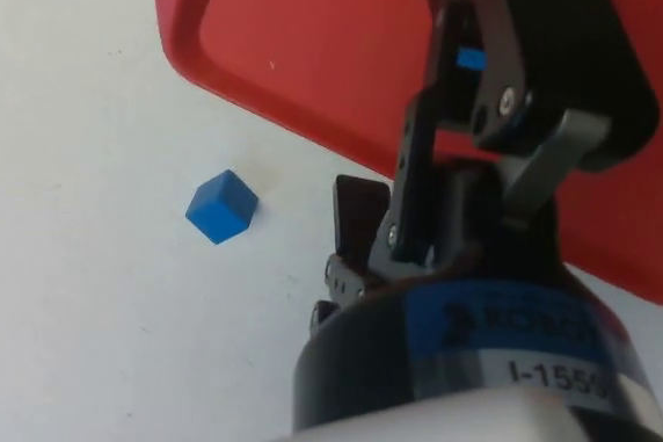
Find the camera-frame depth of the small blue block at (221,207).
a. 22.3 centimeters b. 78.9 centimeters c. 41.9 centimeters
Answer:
c
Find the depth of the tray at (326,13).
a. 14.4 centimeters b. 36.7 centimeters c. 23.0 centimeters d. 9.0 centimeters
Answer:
b
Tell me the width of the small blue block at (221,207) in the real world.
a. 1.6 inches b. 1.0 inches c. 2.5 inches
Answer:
a
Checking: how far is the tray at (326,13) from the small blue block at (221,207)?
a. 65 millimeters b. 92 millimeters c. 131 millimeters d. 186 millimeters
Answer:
c
